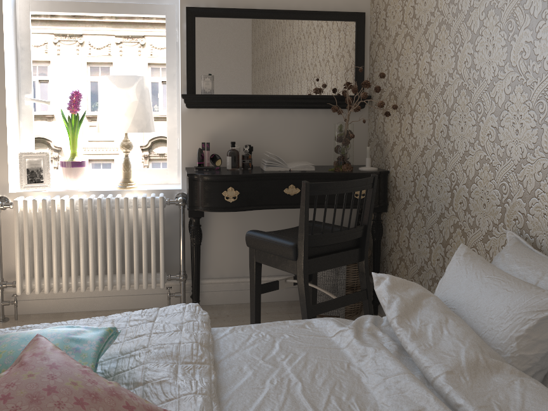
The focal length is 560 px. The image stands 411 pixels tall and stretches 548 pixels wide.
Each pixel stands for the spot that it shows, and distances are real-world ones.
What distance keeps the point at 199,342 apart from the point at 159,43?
2356 mm

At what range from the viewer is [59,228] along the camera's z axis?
3.08 metres

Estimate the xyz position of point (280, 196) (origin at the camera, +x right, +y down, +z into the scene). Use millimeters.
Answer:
(31, -50, 2972)

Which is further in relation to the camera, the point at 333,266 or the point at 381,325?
the point at 333,266

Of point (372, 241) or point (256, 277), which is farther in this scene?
point (372, 241)

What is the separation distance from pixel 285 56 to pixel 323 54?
0.74 ft

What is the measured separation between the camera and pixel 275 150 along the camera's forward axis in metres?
3.31

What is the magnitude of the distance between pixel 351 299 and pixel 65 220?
5.15 feet

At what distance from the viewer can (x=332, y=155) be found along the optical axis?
316 centimetres

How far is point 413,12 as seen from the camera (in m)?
2.70

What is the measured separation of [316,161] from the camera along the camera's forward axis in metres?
3.36

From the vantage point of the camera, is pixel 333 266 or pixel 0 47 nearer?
pixel 333 266

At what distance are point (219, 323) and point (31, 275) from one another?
1.06 metres

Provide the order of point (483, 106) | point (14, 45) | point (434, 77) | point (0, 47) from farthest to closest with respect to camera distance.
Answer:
1. point (14, 45)
2. point (0, 47)
3. point (434, 77)
4. point (483, 106)

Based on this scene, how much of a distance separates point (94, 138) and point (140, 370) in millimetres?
2303

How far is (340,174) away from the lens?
2.97 m

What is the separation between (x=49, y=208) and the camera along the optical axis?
301 centimetres

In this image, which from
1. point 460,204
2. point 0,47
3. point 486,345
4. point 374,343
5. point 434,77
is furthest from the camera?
point 0,47

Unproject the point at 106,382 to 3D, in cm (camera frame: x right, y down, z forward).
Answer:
(-31, 33, 106)

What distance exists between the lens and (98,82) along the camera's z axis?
10.8 feet

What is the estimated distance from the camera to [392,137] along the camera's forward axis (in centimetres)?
303

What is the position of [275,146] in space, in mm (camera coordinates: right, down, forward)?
(9, -349, 3306)

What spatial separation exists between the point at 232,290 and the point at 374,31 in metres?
1.75
